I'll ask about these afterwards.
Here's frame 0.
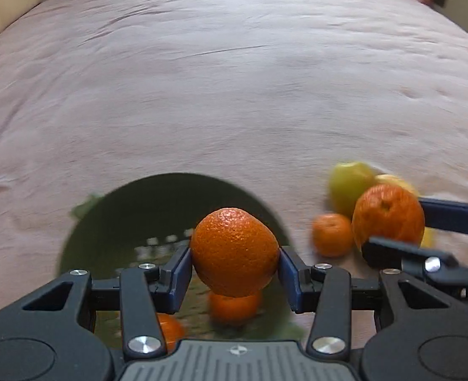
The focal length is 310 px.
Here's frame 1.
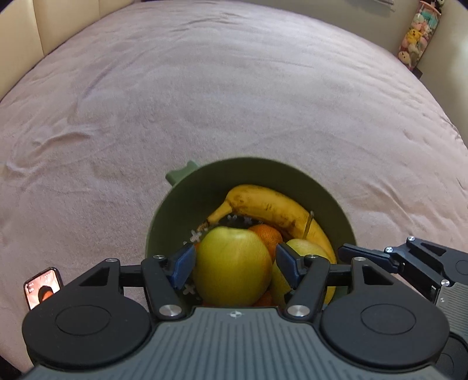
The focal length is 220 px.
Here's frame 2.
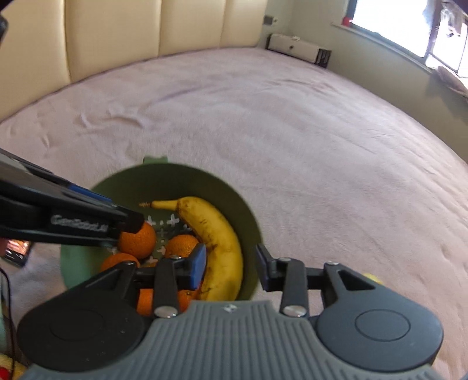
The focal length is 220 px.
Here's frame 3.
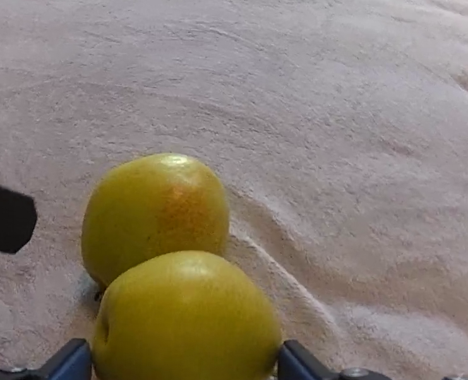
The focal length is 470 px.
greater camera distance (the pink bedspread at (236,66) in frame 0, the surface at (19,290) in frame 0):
pink bedspread at (236,66) in frame 0
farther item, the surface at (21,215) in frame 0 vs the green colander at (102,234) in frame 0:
surface at (21,215) in frame 0
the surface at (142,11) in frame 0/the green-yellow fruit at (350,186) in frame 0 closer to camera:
green-yellow fruit at (350,186) in frame 0
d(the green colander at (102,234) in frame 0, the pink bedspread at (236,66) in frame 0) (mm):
441
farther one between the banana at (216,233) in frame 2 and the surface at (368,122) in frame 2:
surface at (368,122) in frame 2
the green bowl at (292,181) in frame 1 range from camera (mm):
225
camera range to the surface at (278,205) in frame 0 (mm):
366
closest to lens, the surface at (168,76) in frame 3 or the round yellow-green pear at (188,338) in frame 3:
round yellow-green pear at (188,338) in frame 3
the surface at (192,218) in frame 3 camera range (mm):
185
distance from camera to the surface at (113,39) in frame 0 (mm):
723
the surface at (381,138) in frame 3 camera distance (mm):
302
